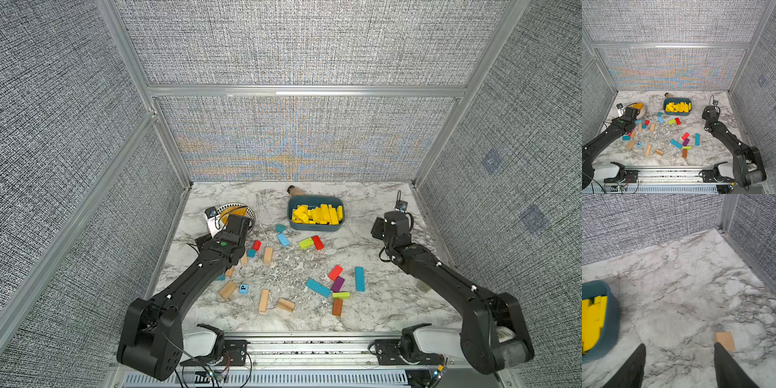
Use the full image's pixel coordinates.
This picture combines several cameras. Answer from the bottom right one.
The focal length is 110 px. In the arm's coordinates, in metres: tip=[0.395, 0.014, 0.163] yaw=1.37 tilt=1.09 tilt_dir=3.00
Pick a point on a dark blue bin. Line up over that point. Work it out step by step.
Dark blue bin: pixel (613, 311)
Going straight down, the gripper lands at: (687, 362)
Gap right in the image ≈ -0.165 m
Gap up in the image ≈ 0.087 m
Image right, in the arm's axes = (cos(yaw), sin(yaw)) = (cos(1.37), sin(1.37)) = (0.199, 0.980)
Image up, in the arm's axes = (-sin(yaw), cos(yaw)) = (-0.980, 0.199)
Move = gap right × image right + gap up × image up = -0.165 × (0.199, 0.980) + 0.087 × (-0.980, 0.199) = (-0.118, -0.144) m
Target = tip + move = (0.395, 0.014) + (-0.118, -0.144) = (0.277, -0.130) m
Distance to move = √((-0.118)² + (-0.144)²) = 0.186 m
Lined up before the move (within 0.02 m)? 0.186 ≥ 0.02, so no
